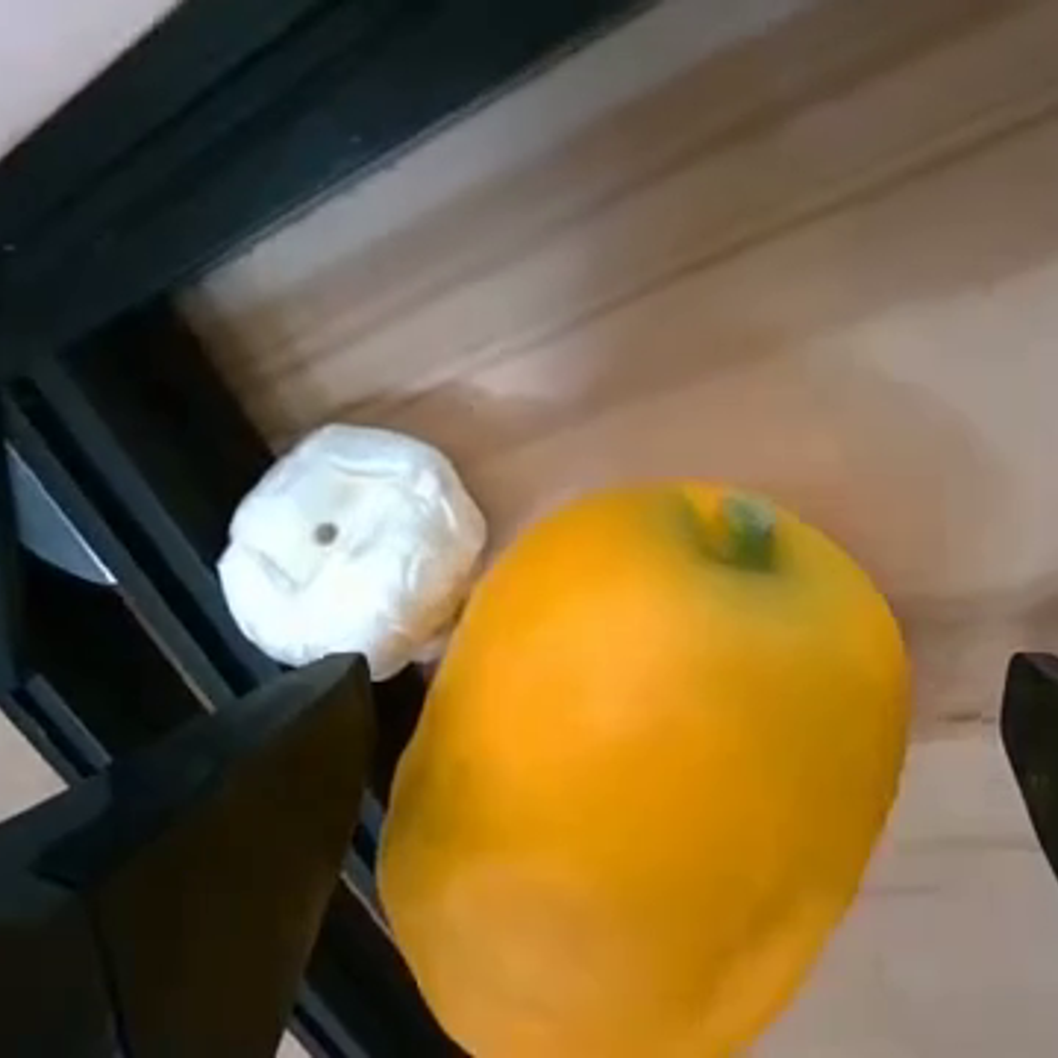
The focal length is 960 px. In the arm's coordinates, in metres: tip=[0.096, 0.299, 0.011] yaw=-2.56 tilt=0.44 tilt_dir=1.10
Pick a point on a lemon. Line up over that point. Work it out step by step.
Lemon: at (650, 771)
Going straight down, the gripper lands at: (699, 703)
Error right in the picture ~ 0.002 m
Error up in the picture ~ 0.012 m (measured in the arm's xy plane; from this camera angle, the point appears below the landing spot)
Picture right, in the arm's axes = (cos(yaw), sin(yaw)) = (cos(-2.56), sin(-2.56)) = (-0.836, -0.549)
Picture up, in the arm's axes = (-sin(yaw), cos(yaw)) = (0.549, -0.836)
Move = error right * picture right + error up * picture up = 0.002 * (-0.836, -0.549) + 0.012 * (0.549, -0.836) = (0.005, -0.011) m
Target = tip + move = (0.096, 0.299) + (0.005, -0.011) = (0.101, 0.288) m
Length of the move = sqrt(0.005**2 + (-0.011)**2) = 0.012 m
Lined up already (within 0.02 m)? 0.012 < 0.02, so yes
